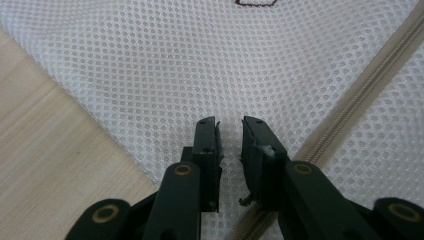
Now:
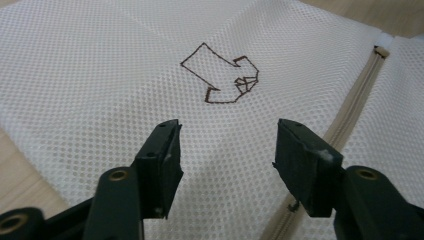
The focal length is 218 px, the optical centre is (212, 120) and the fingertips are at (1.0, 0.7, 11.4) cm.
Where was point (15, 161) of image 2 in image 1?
[25, 68]
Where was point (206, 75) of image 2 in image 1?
out of view
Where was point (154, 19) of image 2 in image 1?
out of view
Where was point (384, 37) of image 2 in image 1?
out of view
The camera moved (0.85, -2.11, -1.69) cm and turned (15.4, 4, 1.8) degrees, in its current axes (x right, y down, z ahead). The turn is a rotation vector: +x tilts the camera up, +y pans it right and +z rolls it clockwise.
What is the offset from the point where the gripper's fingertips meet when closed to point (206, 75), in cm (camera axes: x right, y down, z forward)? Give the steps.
Match in image 1: out of view, so can't triangulate
Estimated depth ≈ 18.4 cm
Right of the camera = (x - centre x) × depth / focal length = (206 - 212) × 18.4 / 218 = -0.5 cm
Down from the camera = (y - centre y) × depth / focal length = (75 - 120) × 18.4 / 218 = -3.8 cm
From the fingertips = (right, down, depth) - fingertips = (-0.5, -3.8, 18.4) - (1.0, 0.7, 11.4) = (-1.5, -4.5, 7.0) cm
Is that point where the fingertips would close? no
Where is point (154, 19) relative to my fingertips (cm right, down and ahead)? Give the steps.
Match in image 1: out of view, so can't triangulate
Estimated depth ≈ 21.9 cm
Right of the camera = (x - centre x) × depth / focal length = (154 - 212) × 21.9 / 218 = -5.8 cm
Down from the camera = (y - centre y) × depth / focal length = (19 - 120) × 21.9 / 218 = -10.1 cm
From the fingertips = (right, down, depth) - fingertips = (-5.8, -10.1, 21.9) - (1.0, 0.7, 11.4) = (-6.8, -10.8, 10.5) cm
Is that point where the fingertips would close? no
